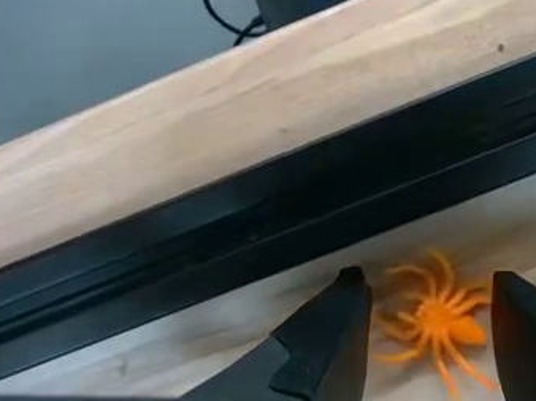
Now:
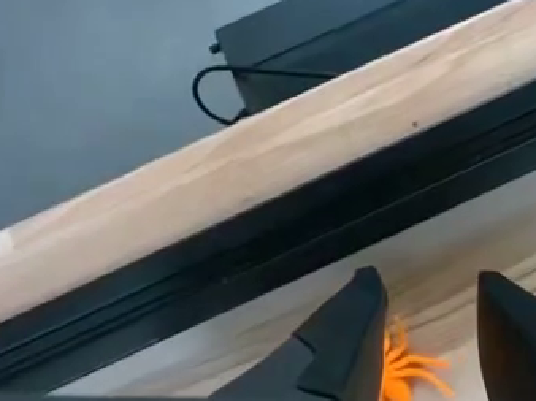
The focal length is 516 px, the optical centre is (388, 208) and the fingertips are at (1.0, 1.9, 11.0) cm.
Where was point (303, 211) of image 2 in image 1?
[339, 163]
